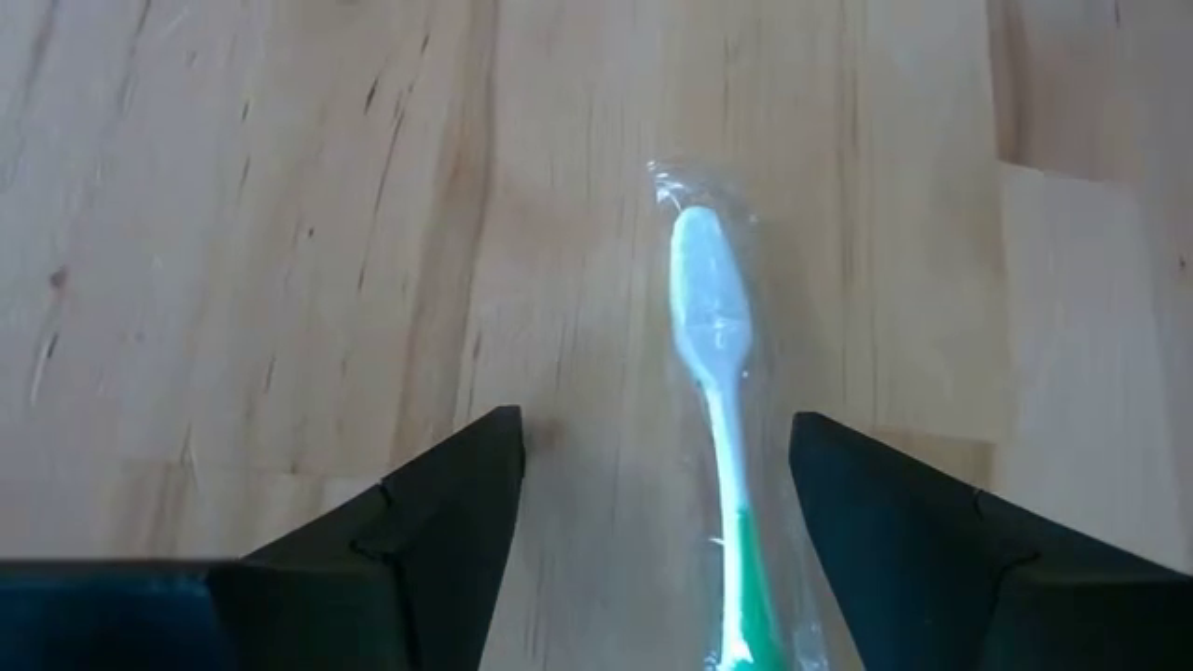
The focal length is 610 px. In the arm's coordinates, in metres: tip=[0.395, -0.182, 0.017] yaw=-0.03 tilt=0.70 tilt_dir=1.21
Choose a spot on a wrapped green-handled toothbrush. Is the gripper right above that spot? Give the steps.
Wrapped green-handled toothbrush: pixel (718, 438)
Where the gripper would land: (650, 447)
Offset right in the picture ≈ 0.011 m
Offset up in the picture ≈ 0.001 m
Picture right, in the arm's axes = (cos(yaw), sin(yaw)) = (cos(-0.03), sin(-0.03)) = (1.000, -0.030)
Picture up, in the arm's axes = (-sin(yaw), cos(yaw)) = (0.030, 1.000)
Move = offset right × picture right + offset up × picture up = 0.011 × (1.000, -0.030) + 0.001 × (0.030, 1.000) = (0.011, 0.001) m
Goal = tip + move = (0.395, -0.182) + (0.011, 0.001) = (0.406, -0.181) m
Distance to move = √(0.011² + 0.001²) = 0.011 m
Lined up (within 0.02 m)? 0.011 < 0.02, so yes
